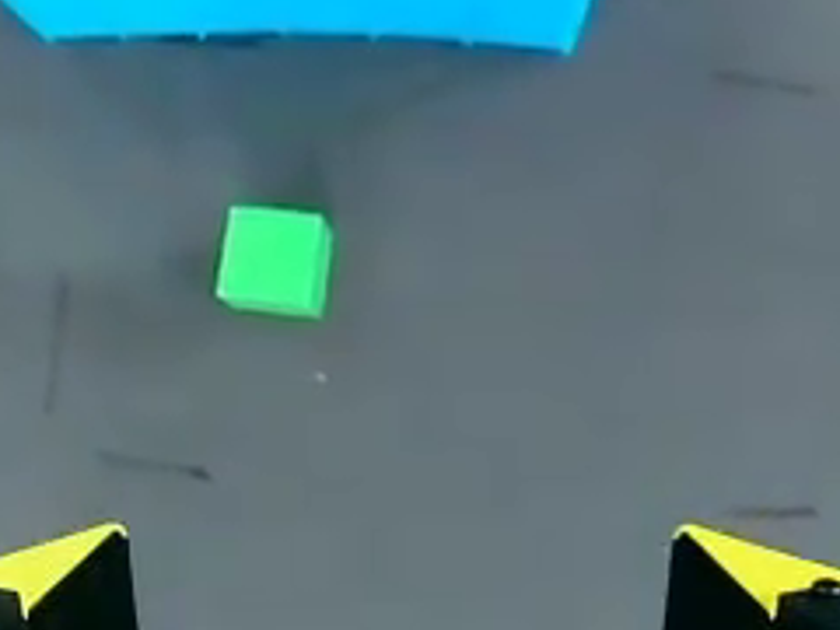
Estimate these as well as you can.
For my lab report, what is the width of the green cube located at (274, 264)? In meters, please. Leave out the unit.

0.034

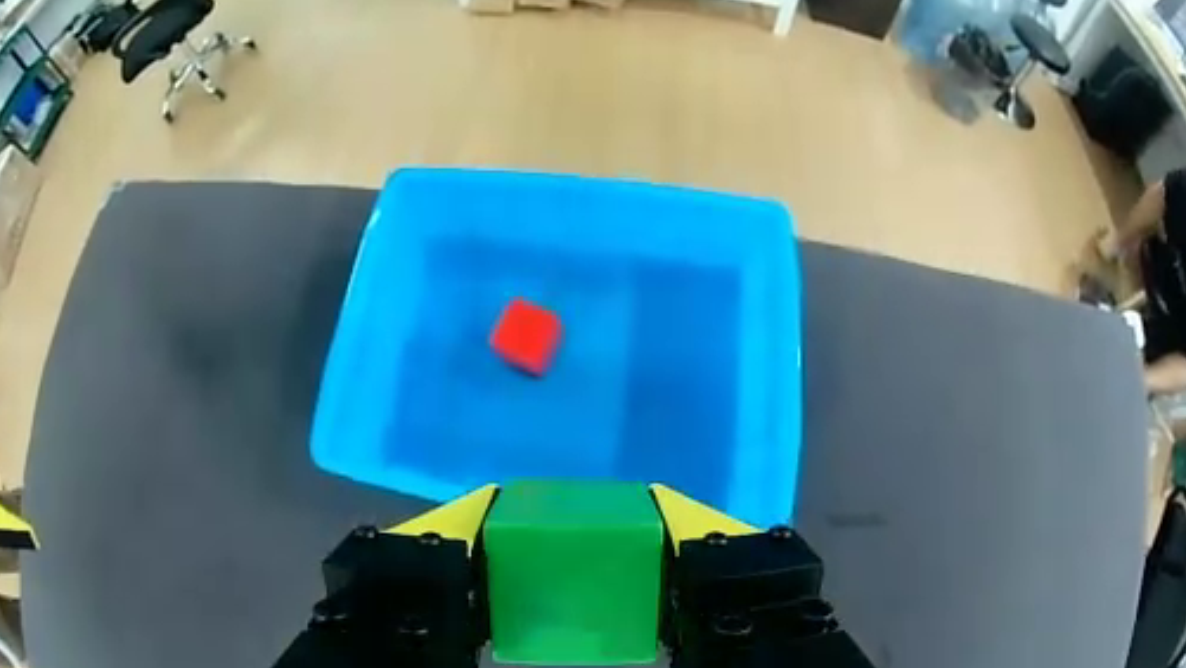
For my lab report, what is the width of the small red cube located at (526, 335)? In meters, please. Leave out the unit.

0.035

